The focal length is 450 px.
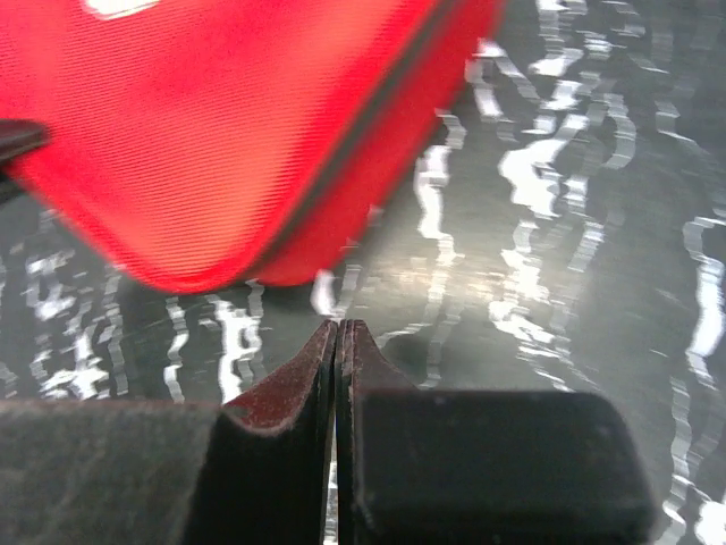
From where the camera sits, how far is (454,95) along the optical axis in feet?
0.818

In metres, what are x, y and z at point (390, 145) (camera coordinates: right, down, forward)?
(0.013, -0.061, 0.209)

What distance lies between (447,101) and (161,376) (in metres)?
0.231

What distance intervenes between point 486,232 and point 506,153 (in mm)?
45

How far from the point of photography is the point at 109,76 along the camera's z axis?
0.178 meters

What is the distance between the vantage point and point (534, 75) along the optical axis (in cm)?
24.4

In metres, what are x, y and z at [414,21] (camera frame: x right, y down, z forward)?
(0.018, -0.089, 0.155)

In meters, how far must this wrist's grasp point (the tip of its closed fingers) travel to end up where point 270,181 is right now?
0.056

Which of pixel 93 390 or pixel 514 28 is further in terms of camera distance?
pixel 93 390

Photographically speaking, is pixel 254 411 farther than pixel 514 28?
No

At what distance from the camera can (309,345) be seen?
11.4cm

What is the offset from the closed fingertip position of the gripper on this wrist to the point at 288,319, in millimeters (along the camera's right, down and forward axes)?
(-35, 8, 108)

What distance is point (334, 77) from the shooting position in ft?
0.511

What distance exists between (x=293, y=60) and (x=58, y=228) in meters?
0.221

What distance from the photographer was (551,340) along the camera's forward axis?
23.3 centimetres

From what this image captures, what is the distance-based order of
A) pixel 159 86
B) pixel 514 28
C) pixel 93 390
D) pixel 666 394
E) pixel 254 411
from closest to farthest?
pixel 254 411, pixel 159 86, pixel 666 394, pixel 514 28, pixel 93 390

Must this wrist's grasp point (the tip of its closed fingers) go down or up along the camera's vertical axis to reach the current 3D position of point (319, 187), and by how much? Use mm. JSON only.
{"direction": "up", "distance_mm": 51}

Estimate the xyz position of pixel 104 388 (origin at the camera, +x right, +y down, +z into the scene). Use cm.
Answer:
(-16.0, 6.9, 27.4)

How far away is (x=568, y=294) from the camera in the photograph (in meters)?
0.233

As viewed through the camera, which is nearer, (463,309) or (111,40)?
(111,40)

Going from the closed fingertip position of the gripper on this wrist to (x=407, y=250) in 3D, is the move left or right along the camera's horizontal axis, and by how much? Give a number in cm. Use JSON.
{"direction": "right", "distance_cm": 3.3}

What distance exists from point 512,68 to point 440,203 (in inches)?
3.35

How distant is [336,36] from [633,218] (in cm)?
17.5

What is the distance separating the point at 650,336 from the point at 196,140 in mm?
231

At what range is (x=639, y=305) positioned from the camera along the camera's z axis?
227mm

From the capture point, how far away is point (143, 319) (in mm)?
273

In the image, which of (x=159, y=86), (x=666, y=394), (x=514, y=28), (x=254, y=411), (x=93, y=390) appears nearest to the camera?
(x=254, y=411)
